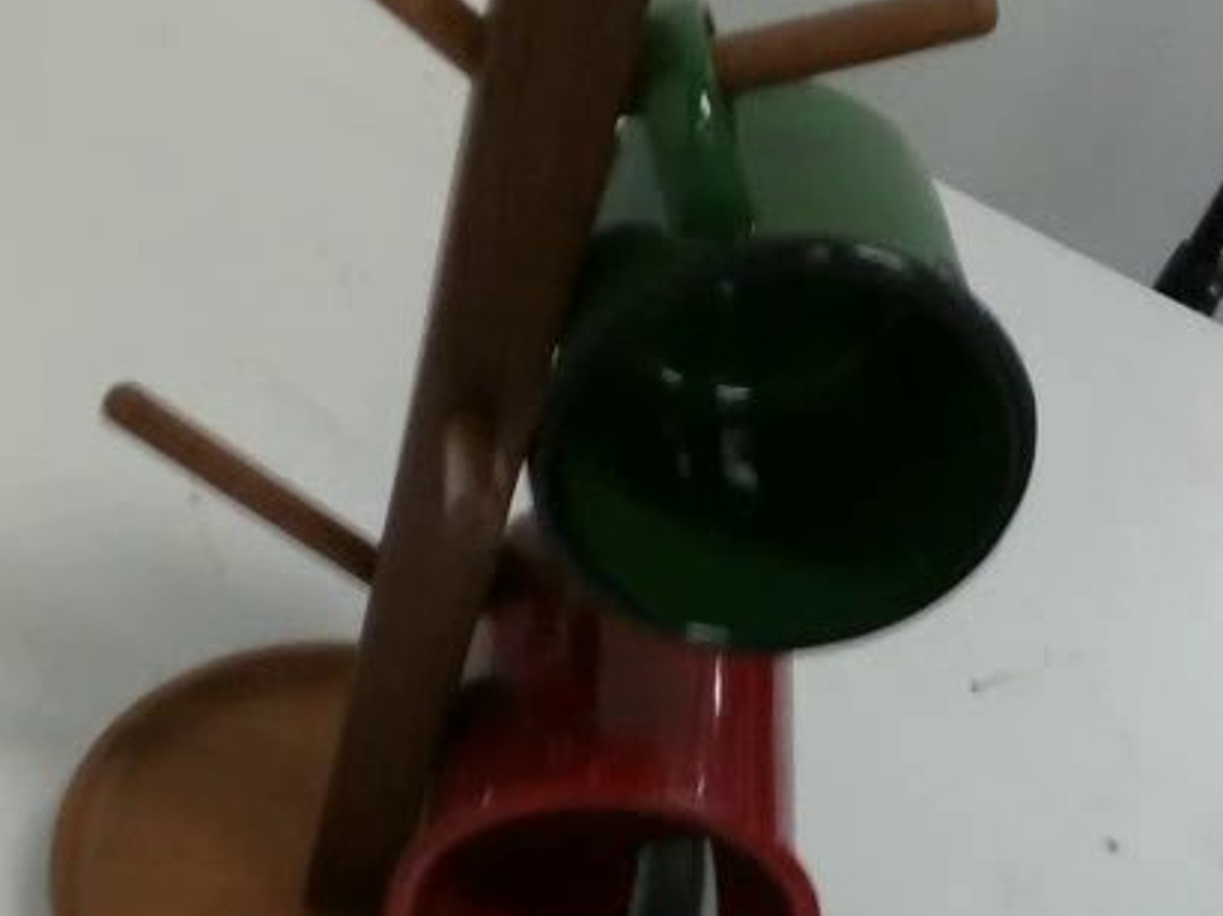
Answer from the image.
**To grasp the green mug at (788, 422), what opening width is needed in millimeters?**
About 83 mm.

